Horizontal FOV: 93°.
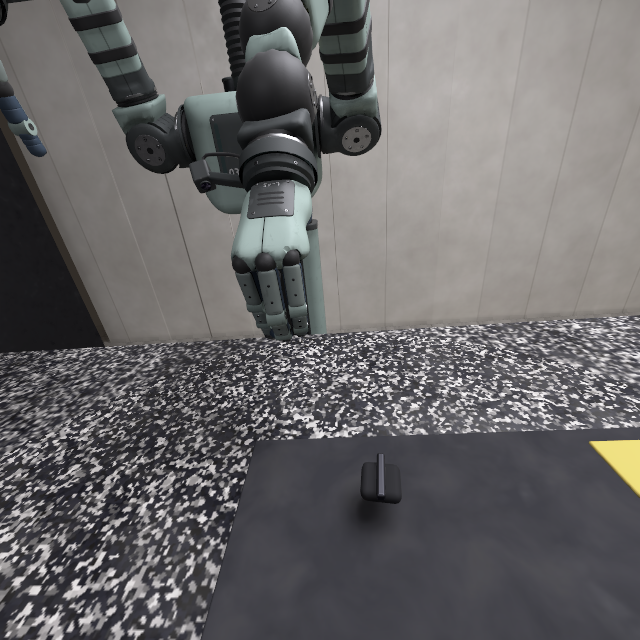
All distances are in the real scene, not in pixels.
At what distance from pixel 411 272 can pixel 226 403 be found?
1694mm

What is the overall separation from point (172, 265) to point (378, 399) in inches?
74.46

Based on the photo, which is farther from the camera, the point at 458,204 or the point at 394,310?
the point at 394,310

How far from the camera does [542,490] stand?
22.2 cm

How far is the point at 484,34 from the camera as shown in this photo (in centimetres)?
134.7

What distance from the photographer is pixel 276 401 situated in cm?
34.3

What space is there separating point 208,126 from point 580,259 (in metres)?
2.124

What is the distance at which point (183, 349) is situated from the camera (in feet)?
1.535

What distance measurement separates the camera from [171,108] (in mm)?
1513

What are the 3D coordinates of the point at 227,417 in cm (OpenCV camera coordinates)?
(-10.0, 10.6, 32.7)

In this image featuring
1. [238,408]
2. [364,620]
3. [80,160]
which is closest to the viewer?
[364,620]

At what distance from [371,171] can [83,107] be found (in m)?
1.500

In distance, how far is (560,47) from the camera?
1.358m

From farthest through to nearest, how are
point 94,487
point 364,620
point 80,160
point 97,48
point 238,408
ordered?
point 80,160
point 97,48
point 238,408
point 94,487
point 364,620

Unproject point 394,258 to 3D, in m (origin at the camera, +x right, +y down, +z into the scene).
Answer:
(0.449, -0.371, 1.818)

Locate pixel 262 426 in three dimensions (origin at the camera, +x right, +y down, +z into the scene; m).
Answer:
(-0.059, 0.110, 0.311)

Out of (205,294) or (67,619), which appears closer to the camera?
(67,619)

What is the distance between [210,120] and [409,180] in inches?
51.16

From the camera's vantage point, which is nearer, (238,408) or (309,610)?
(309,610)

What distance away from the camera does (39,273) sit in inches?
63.37

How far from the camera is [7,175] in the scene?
1481mm

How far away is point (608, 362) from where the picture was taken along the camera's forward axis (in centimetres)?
35.3

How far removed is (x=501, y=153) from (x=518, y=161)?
0.103 m
